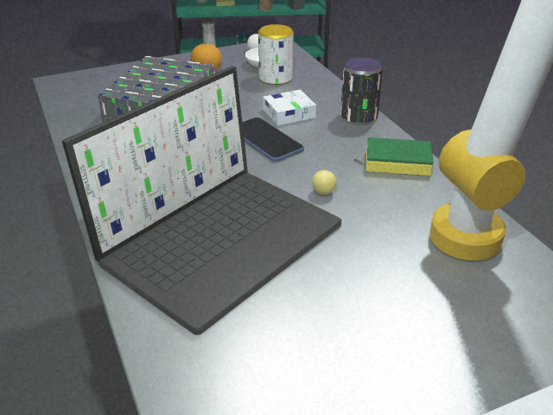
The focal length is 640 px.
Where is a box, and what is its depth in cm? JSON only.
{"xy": [289, 107], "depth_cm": 122.6}
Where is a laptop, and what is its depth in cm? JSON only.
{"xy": [187, 204], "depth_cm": 99.0}
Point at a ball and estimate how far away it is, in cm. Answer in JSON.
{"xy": [324, 182], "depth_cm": 101.4}
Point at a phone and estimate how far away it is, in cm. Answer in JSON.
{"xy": [270, 140], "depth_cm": 116.7}
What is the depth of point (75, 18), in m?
3.783
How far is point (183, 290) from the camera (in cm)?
84.1
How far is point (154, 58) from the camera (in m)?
1.343
